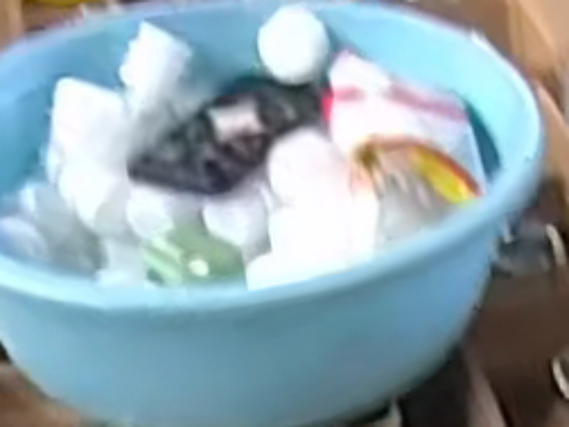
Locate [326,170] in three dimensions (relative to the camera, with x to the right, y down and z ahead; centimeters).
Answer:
(2.6, -2.7, 100.6)

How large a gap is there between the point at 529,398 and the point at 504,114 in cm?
17.5

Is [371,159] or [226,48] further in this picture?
[226,48]

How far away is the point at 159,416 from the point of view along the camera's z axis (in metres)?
0.926

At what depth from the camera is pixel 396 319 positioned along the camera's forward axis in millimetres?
912

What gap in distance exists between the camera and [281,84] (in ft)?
3.584

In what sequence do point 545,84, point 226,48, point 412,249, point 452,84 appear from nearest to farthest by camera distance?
1. point 412,249
2. point 452,84
3. point 226,48
4. point 545,84

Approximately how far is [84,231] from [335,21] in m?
0.223

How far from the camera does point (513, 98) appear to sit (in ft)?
3.271

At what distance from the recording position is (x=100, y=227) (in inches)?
40.88

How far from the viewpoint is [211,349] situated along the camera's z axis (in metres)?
0.905

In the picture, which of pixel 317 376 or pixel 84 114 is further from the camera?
pixel 84 114

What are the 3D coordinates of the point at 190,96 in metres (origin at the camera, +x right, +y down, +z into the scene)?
(-0.063, -0.080, 1.109)

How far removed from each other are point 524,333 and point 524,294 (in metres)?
0.026

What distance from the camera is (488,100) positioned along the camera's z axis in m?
1.011

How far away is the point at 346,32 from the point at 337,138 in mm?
141

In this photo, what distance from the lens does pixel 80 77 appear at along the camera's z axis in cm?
108.4

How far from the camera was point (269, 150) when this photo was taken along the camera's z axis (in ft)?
3.342

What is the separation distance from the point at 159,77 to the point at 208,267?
182mm

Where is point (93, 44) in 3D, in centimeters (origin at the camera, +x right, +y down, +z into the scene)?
(-12.7, -11.3, 108.9)

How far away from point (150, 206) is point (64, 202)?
55mm

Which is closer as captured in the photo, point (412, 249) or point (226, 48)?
point (412, 249)

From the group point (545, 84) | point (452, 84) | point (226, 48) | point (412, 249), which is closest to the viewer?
point (412, 249)
